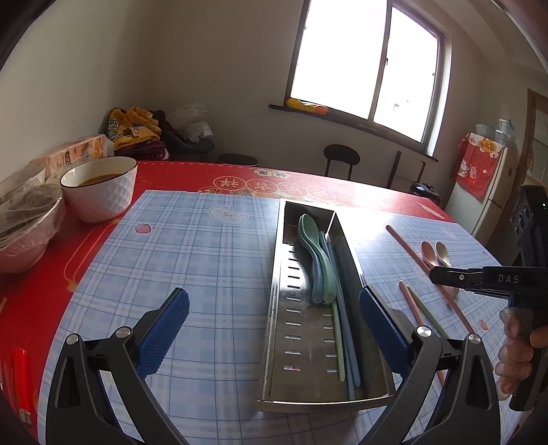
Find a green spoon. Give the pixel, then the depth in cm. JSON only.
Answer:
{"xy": [327, 278], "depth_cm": 21.8}

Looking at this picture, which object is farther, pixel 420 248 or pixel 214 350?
pixel 420 248

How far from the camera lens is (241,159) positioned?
3.788 ft

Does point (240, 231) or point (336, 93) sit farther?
point (336, 93)

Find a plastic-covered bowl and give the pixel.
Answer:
(27,219)

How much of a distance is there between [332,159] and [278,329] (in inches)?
49.91

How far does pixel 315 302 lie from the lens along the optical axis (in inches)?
8.23

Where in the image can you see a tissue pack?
(75, 152)

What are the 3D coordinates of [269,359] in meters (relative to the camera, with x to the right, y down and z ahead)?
(-0.002, 0.084, 0.116)

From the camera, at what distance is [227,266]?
23.9 cm

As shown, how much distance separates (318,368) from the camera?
0.148 metres

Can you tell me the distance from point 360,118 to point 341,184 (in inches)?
42.40

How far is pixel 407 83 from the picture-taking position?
3.883ft

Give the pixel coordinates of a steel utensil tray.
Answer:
(284, 274)

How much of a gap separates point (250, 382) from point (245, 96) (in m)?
1.284

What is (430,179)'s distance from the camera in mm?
1517

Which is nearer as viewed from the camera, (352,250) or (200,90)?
(352,250)

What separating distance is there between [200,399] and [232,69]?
1.348m

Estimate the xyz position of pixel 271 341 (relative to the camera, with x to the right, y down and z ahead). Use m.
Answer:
(-0.001, 0.076, 0.128)

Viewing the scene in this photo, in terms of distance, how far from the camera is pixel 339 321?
192 millimetres

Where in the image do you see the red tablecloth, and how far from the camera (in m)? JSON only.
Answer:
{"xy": [164, 175], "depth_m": 0.443}

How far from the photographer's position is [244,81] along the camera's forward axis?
1.001 m
